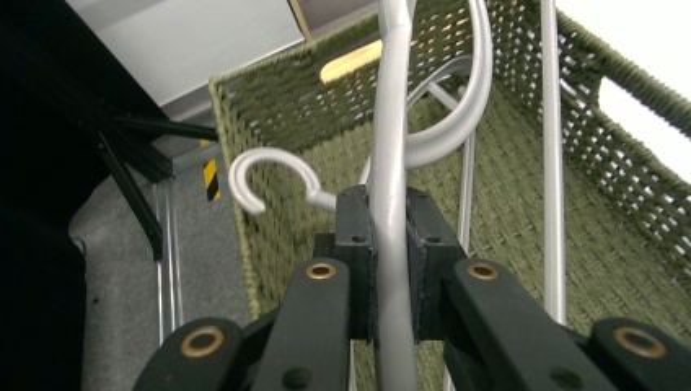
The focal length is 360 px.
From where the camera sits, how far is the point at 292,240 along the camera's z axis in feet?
1.05

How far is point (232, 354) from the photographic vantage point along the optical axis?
5.6cm

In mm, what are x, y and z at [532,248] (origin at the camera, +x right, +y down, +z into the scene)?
(146, 42, 275)

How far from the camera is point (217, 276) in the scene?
105.9 cm

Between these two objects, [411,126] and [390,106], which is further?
[411,126]

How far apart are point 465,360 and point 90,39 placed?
4.045 ft

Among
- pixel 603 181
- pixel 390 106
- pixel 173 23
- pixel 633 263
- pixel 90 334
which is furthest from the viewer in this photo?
pixel 173 23

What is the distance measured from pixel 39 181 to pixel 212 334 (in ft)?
4.61

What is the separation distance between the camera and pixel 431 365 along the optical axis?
0.805ft

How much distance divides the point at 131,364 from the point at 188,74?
0.99 metres

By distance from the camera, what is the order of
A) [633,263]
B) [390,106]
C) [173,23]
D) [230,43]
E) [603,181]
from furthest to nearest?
[230,43] > [173,23] > [603,181] > [633,263] > [390,106]

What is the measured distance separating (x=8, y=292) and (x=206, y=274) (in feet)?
1.58

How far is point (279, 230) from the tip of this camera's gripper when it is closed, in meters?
0.19

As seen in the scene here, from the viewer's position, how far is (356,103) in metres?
0.37

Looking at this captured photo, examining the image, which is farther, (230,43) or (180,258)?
(230,43)

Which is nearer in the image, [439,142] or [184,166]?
[439,142]

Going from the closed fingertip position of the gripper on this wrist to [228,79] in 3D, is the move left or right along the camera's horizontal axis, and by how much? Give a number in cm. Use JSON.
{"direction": "left", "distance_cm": 11.0}

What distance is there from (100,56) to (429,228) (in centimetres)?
122.3

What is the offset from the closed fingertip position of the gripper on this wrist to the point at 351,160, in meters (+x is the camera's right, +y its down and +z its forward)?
(-0.004, -0.043, 0.248)

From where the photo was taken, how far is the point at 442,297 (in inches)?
3.14

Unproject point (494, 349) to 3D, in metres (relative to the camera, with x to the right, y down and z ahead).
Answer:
(0.023, 0.024, 0.056)

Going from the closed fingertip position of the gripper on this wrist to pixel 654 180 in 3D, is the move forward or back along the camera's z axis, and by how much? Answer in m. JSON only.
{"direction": "forward", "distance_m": 0.111}

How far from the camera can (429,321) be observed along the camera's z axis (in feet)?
0.27

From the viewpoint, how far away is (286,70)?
0.32 m

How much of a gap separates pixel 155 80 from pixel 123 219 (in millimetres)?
521

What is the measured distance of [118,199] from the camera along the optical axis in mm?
1321

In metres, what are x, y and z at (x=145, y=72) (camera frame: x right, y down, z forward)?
(-0.722, -0.444, 1.267)
